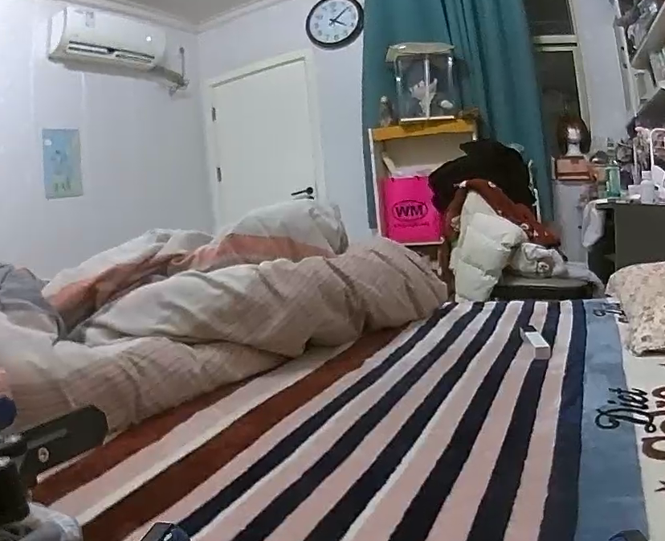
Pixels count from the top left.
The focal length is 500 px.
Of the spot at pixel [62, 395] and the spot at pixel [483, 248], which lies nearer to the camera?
The closer one is the spot at pixel [62, 395].
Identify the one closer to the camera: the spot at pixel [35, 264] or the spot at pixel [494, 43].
The nearer one is the spot at pixel [35, 264].
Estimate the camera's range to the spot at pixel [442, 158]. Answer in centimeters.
That's 293 centimetres.
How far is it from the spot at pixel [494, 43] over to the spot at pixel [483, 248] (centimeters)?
Somewhere around 158 centimetres.
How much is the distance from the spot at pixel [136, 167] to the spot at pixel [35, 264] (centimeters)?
I get 102 centimetres.
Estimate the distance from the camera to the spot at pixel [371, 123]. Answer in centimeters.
Around 309 centimetres.
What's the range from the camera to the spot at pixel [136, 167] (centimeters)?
I'd say 312 centimetres.
